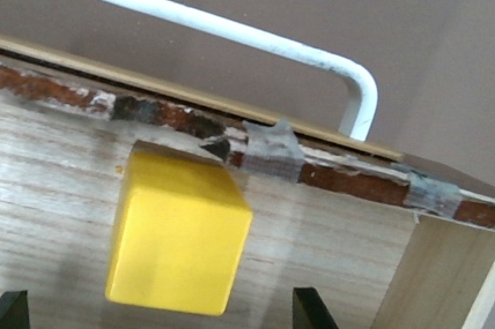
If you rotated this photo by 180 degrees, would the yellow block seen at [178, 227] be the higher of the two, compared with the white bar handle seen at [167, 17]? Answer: yes
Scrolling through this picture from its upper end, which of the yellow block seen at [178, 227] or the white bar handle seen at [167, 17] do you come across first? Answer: the white bar handle
